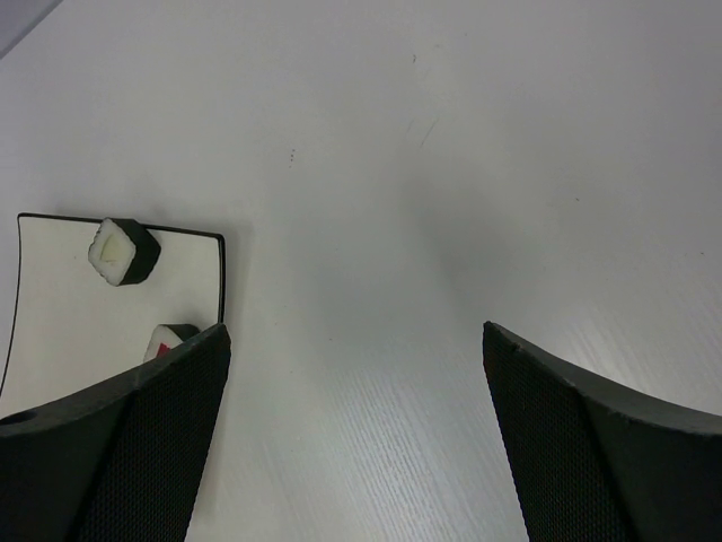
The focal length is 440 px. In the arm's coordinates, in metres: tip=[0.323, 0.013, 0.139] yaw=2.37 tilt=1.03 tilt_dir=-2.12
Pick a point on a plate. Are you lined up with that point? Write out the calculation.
Plate: at (56, 305)
Spot straight below the gripper: (430, 330)
Offset right in the picture ≈ -0.315 m
Offset up in the picture ≈ 0.024 m
Picture right, in the arm's axes = (cos(yaw), sin(yaw)) = (cos(2.37), sin(2.37)) = (-0.717, 0.697)
Picture up, in the arm's axes = (-sin(yaw), cos(yaw)) = (-0.697, -0.717)
Move = offset right × picture right + offset up × picture up = -0.315 × (-0.717, 0.697) + 0.024 × (-0.697, -0.717) = (0.209, -0.237) m
Goal = tip + move = (0.323, 0.013) + (0.209, -0.237) = (0.532, -0.224) m
Distance to move = √(0.209² + (-0.237)²) = 0.316 m
Lined up (within 0.02 m)? 0.316 ≥ 0.02, so no
